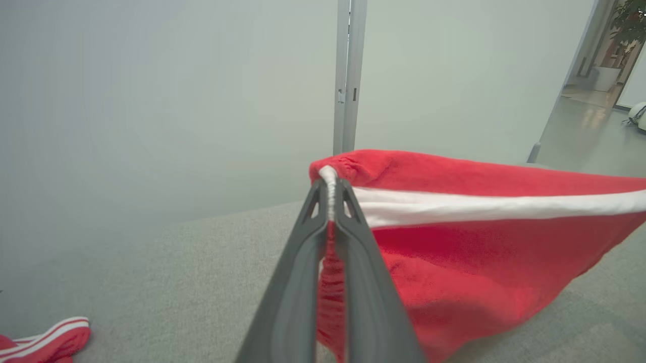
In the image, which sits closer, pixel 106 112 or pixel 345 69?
pixel 106 112

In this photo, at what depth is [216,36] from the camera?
0.512m

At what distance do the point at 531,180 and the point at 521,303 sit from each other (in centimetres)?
8.1

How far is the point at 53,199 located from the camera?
1.724 feet

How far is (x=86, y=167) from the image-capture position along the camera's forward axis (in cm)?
52.5

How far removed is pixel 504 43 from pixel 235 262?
3.313 ft

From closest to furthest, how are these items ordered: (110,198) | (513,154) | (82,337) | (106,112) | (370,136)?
(82,337)
(106,112)
(110,198)
(370,136)
(513,154)

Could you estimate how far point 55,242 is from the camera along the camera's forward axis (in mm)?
566

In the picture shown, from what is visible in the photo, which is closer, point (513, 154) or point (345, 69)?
point (345, 69)

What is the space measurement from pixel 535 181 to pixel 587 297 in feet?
0.878

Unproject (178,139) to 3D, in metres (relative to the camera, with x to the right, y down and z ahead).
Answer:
(-0.339, -0.076, 0.572)

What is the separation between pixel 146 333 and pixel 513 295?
0.306 m

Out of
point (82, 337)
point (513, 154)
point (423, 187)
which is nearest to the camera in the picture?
point (423, 187)

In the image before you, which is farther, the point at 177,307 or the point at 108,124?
the point at 108,124

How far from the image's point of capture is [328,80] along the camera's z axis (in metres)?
0.641

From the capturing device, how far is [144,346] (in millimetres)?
216

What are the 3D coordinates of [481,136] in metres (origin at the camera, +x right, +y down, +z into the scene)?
(0.605, -0.138, 0.944)

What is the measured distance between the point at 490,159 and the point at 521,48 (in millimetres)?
418

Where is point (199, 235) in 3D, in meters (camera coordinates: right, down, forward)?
(-0.180, 0.092, 0.354)

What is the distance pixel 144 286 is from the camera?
0.895ft

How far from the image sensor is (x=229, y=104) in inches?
22.79

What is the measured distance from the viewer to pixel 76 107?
47.4 centimetres

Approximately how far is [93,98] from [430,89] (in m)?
0.855
